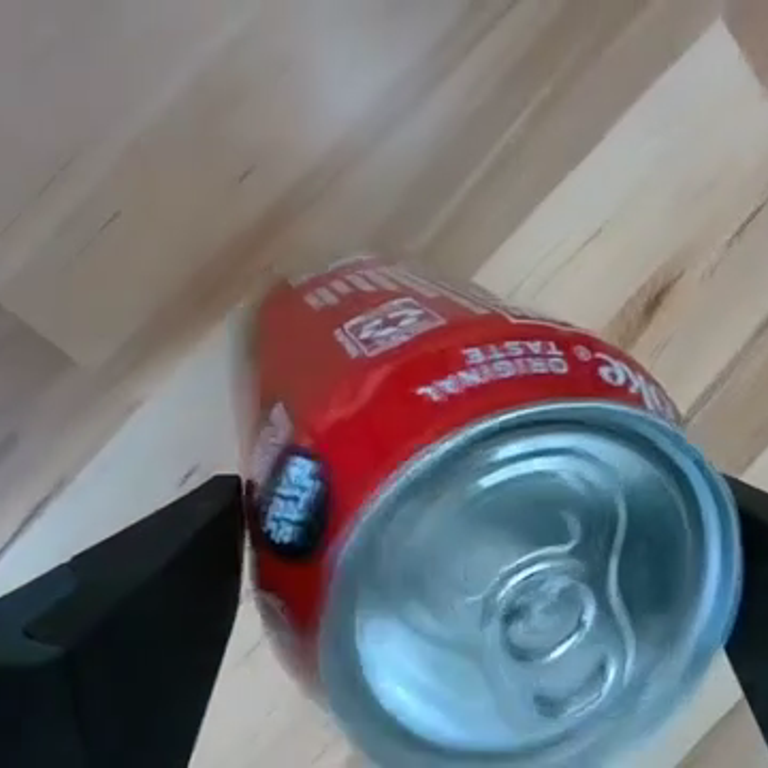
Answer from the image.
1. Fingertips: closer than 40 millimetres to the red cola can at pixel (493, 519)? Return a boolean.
True
